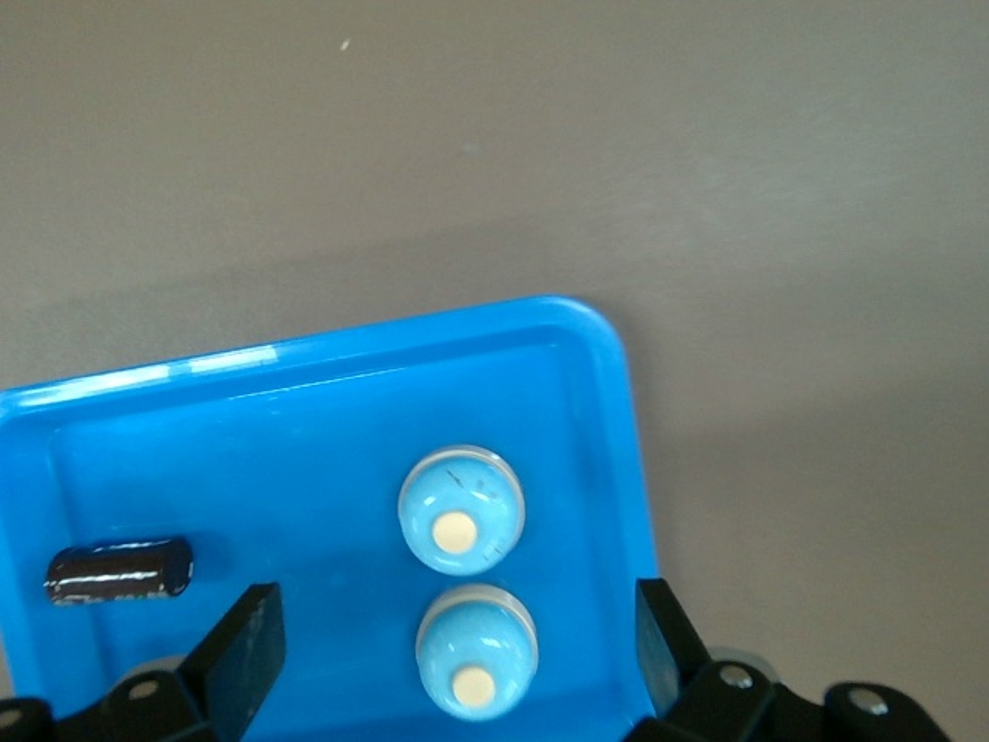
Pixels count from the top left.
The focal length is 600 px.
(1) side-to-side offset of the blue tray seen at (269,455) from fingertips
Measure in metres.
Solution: Left 0.110 m.
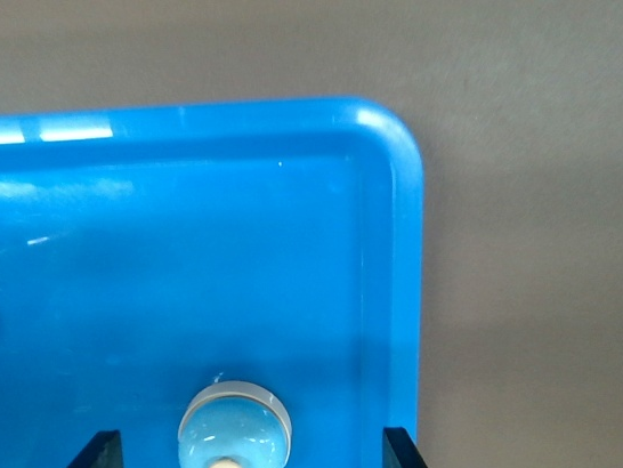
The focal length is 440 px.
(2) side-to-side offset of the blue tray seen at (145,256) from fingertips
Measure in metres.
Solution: Left 0.062 m.
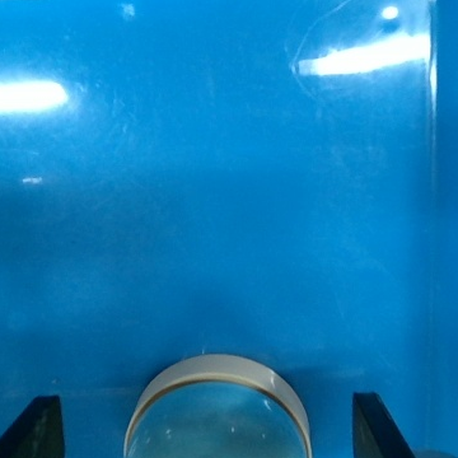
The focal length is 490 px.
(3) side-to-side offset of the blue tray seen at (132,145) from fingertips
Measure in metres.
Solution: Left 0.023 m.
